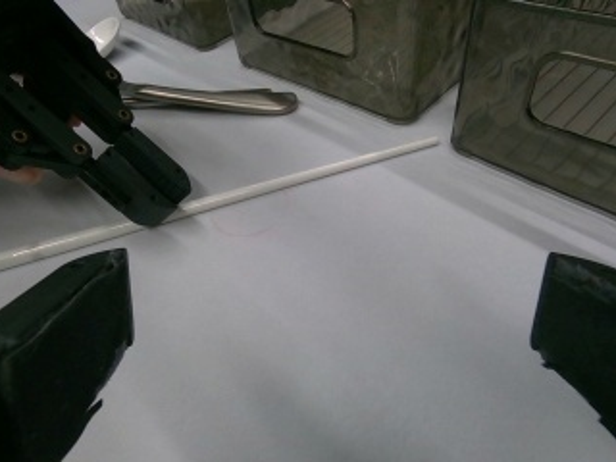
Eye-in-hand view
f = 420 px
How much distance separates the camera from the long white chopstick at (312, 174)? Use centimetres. 22.0 cm
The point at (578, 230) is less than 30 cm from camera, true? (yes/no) yes
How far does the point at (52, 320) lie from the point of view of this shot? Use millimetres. 61 mm
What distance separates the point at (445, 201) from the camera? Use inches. 7.8 in
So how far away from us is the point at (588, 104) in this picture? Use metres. 0.225 m
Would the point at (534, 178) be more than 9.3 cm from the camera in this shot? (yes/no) yes
